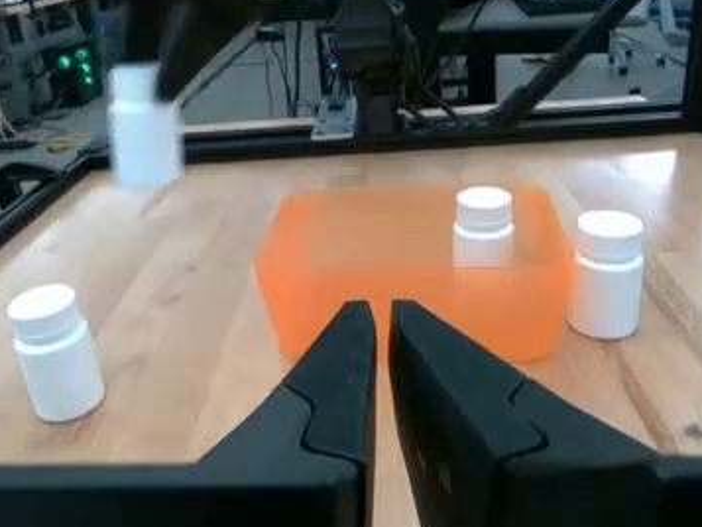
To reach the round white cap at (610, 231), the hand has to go right.
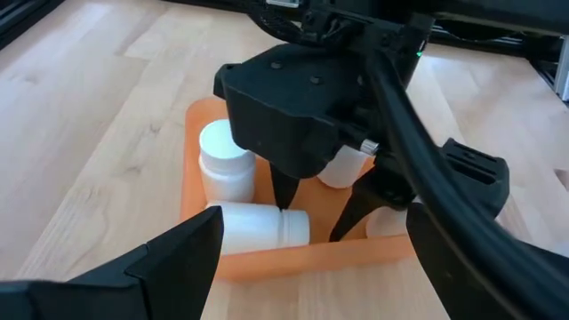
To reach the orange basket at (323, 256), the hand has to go right.
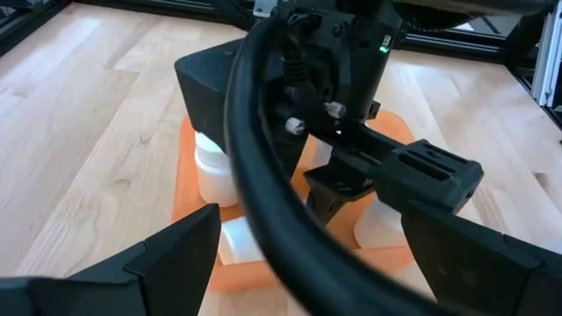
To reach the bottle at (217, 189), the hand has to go left.
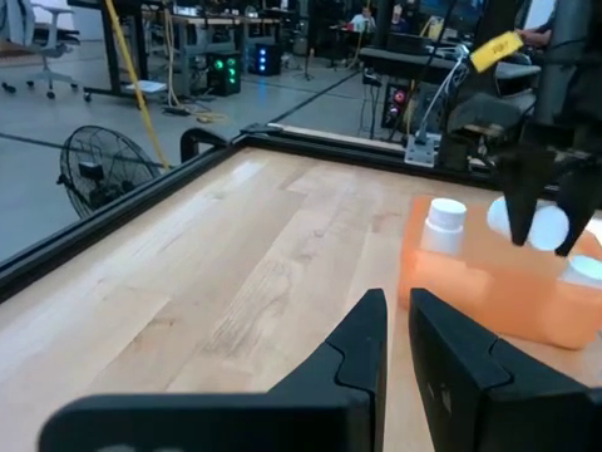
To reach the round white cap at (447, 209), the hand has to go right.
